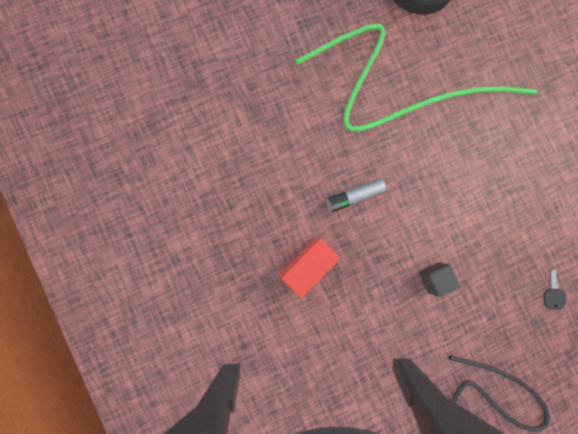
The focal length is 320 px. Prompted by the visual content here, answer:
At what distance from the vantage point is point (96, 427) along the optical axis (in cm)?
49.0

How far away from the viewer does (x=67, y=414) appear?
450 mm

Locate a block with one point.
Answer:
(309, 267)

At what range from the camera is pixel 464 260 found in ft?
1.235

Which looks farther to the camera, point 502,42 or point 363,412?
point 502,42

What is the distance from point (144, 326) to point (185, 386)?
3.11 inches

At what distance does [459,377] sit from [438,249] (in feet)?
0.485

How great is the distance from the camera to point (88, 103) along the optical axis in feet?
1.171

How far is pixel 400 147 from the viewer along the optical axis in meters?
0.378

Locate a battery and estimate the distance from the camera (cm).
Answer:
(356, 195), 35.3 cm

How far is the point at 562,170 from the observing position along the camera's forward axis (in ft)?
1.277

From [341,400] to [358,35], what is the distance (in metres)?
0.420

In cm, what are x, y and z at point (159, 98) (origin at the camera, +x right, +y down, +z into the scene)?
(-14.6, -13.3, 36.2)

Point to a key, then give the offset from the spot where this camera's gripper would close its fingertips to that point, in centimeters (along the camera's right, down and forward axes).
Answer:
(554, 294), offset (29.9, 2.1, 22.7)

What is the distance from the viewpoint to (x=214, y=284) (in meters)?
0.357

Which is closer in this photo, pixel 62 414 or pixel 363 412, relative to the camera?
pixel 363 412

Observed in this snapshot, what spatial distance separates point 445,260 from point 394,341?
111 mm

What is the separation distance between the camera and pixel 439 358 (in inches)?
14.55

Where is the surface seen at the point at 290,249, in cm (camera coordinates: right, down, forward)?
(0.1, 3.7, 36.4)

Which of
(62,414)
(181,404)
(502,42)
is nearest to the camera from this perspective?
(181,404)
